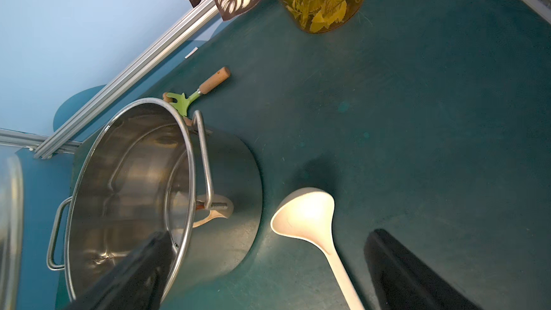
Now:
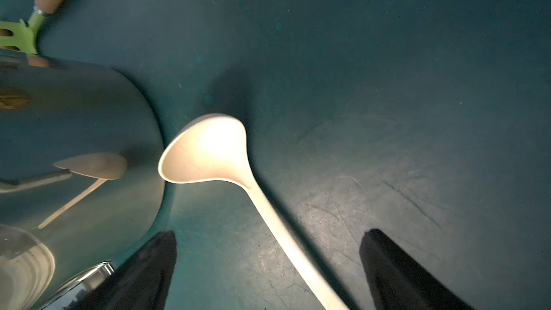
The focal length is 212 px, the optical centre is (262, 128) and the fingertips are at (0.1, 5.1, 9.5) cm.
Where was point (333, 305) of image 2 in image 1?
out of view
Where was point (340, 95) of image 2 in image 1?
[414, 196]
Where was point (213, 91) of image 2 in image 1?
[308, 169]
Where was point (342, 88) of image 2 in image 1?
[416, 191]
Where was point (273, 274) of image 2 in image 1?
out of view
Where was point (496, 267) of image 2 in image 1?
out of view
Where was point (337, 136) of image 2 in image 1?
[411, 230]
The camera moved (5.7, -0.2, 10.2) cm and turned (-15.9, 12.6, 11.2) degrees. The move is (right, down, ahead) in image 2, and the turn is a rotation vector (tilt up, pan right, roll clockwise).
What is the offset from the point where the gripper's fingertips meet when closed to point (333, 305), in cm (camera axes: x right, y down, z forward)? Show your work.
Same point in image 1: out of view, so can't triangulate
Depth ~ 20.8 cm
Right of the camera ~ 7.0 cm
Down from the camera ~ 16.2 cm
Offset = (right, down, depth) - fingertips = (7.0, 16.2, 20.8) - (0.1, 5.1, 9.5) = (6.9, 11.1, 11.3) cm
If I closed now, would that point be between the fingertips? no
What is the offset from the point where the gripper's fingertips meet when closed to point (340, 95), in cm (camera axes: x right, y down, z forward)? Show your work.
Same point in image 1: (414, 196)
Lens distortion: small, but non-square pixels can throw off triangulation
Depth ~ 20.7 cm
Right of the camera ~ 7.6 cm
Down from the camera ~ -3.0 cm
Offset = (right, down, depth) - fingertips = (7.6, -3.0, 20.7) - (0.1, 5.1, 9.5) = (7.5, -8.1, 11.2) cm
If I closed now, would that point be between the fingertips? no
